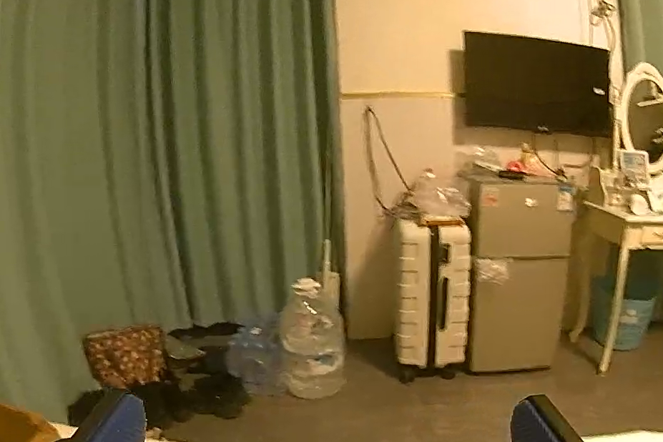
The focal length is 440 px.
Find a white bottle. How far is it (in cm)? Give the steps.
Pixel: (312, 340)
Edges: (304, 278), (319, 398)
Size in the image = √((319 − 304)² + (398 − 278)²) = 121 px
Physical size ≈ 47.2 cm
Distance from the camera = focal length × physical size ÷ size in the image = 440 × 47.2 ÷ 121 = 171.6 cm
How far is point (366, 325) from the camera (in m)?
2.163
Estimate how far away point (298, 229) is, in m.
2.107
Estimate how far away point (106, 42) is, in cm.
154.8
